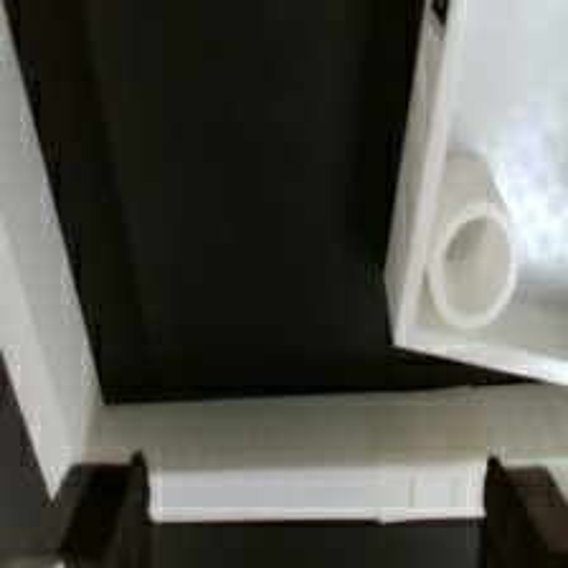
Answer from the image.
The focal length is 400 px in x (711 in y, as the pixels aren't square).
point column 366, row 341 distance to camera = 0.205 m.
estimated depth of point column 465, row 346 = 0.169 m.
measured depth of point column 498, row 275 = 0.159 m.
point column 244, row 186 z-depth = 0.184 m.
z offset point column 396, row 526 from point column 188, row 209 = 0.054 m.
